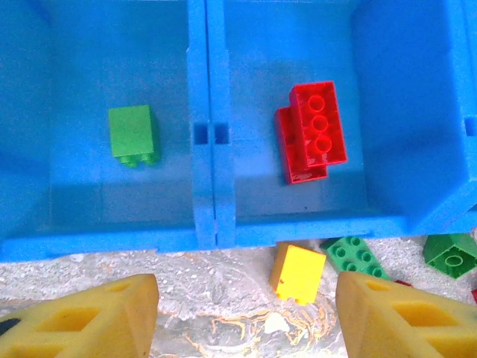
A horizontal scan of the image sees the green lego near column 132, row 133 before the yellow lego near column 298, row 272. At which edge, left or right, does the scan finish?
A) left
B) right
B
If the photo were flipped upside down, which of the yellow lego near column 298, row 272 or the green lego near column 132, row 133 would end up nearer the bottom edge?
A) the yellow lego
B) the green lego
B
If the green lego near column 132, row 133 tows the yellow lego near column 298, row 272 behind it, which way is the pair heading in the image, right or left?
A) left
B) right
A
